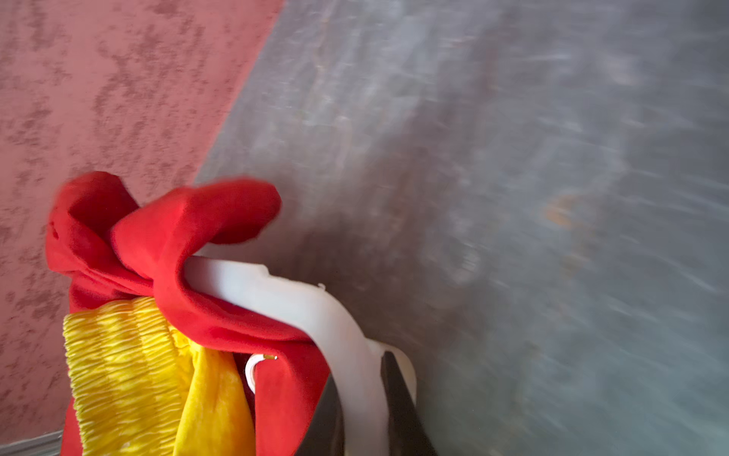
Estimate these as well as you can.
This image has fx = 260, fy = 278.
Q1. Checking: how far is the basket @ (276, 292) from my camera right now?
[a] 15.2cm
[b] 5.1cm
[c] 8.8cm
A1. [c]

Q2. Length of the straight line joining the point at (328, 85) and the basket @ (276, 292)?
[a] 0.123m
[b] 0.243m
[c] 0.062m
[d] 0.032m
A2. [b]

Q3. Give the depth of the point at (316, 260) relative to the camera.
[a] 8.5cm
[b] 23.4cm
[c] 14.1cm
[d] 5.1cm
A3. [b]

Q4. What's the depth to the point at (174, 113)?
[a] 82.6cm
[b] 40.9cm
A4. [b]

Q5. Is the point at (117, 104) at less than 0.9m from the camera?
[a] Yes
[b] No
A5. [a]

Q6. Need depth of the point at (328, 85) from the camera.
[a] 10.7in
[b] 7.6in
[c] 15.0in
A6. [a]

